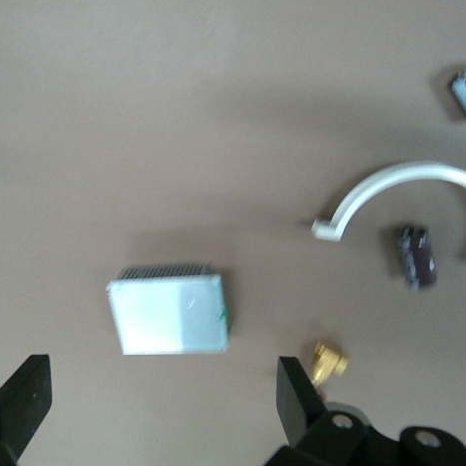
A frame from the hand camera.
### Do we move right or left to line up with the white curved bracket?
right

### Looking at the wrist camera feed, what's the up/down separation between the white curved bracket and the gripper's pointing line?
9.7 centimetres up

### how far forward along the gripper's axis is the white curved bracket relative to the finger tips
21.7 centimetres

